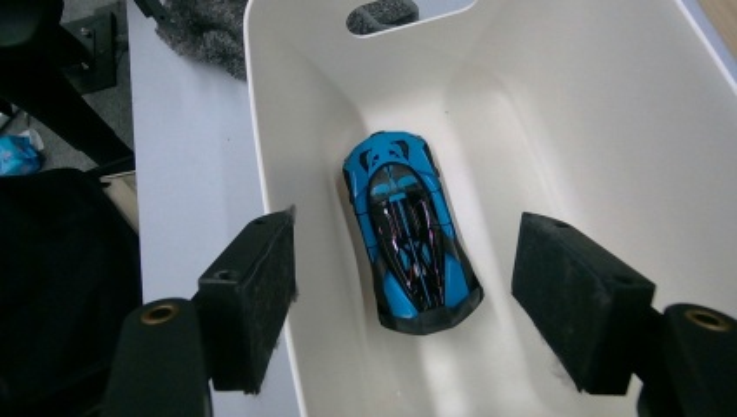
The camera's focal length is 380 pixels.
Is the distance from the camera to the spot at [355, 218] greater than the distance to the spot at [628, 324]? Answer yes or no. -> Yes
is the spot at [451, 162] nearer to camera compared to the spot at [463, 365]
Answer yes or no. -> No
What depth would a depth sensor at the camera report for the spot at [211, 259]? Use a full sentence. -> Along the camera's viewing axis, the spot at [211, 259] is 30.1 cm out.
Distance of the spot at [586, 271] from camera < 11 cm? Answer yes or no. -> Yes
More than 11 cm between the camera and the spot at [452, 395]? Answer yes or no. -> Yes
